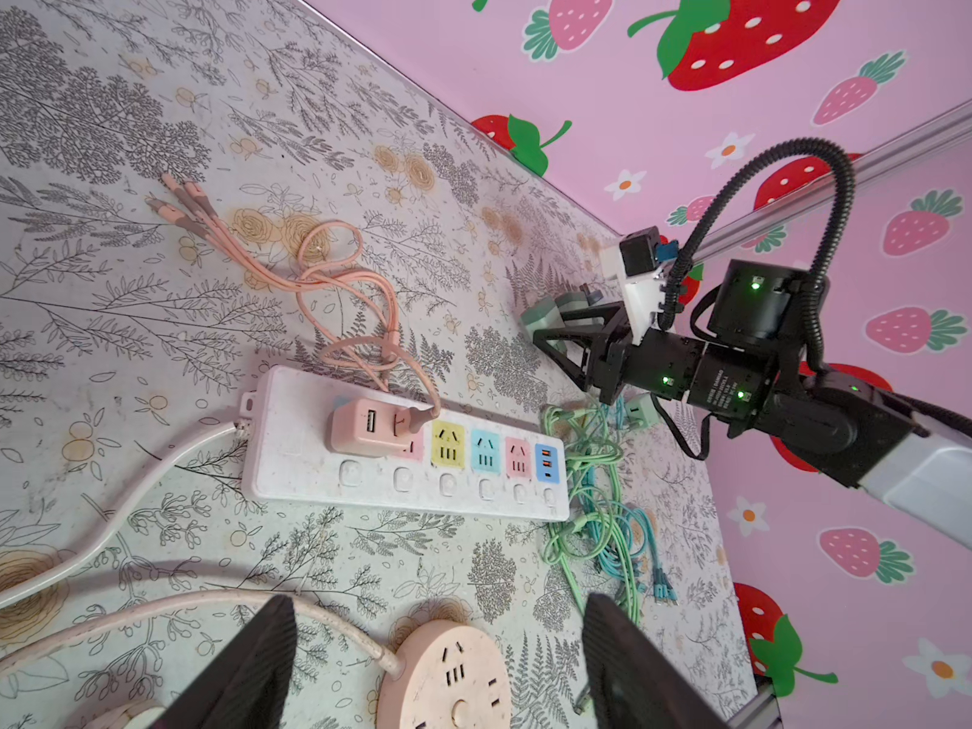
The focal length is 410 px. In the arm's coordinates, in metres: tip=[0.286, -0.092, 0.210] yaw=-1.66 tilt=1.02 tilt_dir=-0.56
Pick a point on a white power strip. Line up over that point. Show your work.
White power strip: pixel (477, 466)
Spot straight below the gripper: (245, 589)
Gap right in the picture ≈ 0.170 m
Gap up in the picture ≈ 0.083 m
Picture right, in the arm's axes = (cos(yaw), sin(yaw)) = (cos(-1.66), sin(-1.66)) = (-0.089, -0.996)
Picture up, in the arm's axes = (-sin(yaw), cos(yaw)) = (0.996, -0.089)
Move = gap right * picture right + gap up * picture up = 0.170 * (-0.089, -0.996) + 0.083 * (0.996, -0.089) = (0.068, -0.177) m
Target = tip + move = (0.286, -0.092) + (0.068, -0.177) = (0.354, -0.269) m
Length of the move = sqrt(0.068^2 + (-0.177)^2) = 0.190 m
Already lined up (within 0.02 m)? 0.190 >= 0.02, so no
